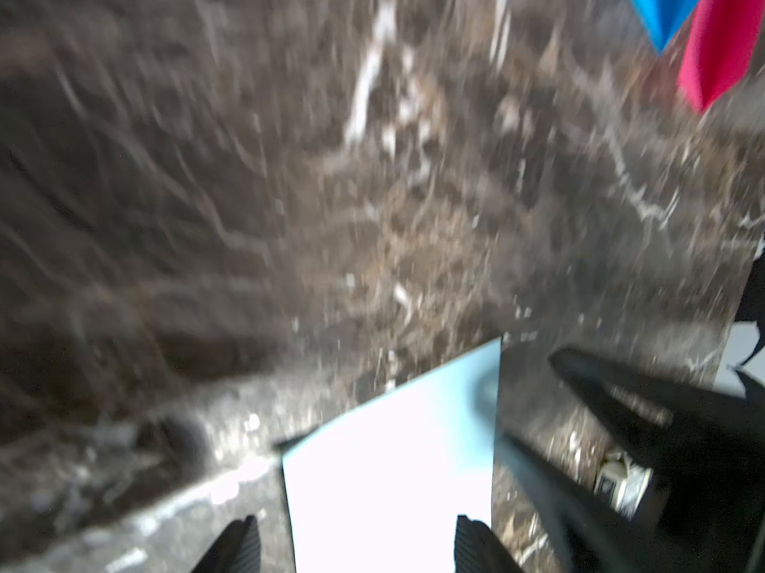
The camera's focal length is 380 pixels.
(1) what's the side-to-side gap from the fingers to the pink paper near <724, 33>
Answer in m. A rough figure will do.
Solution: 0.24m right
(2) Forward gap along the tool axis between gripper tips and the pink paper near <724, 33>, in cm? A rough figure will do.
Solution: 24cm
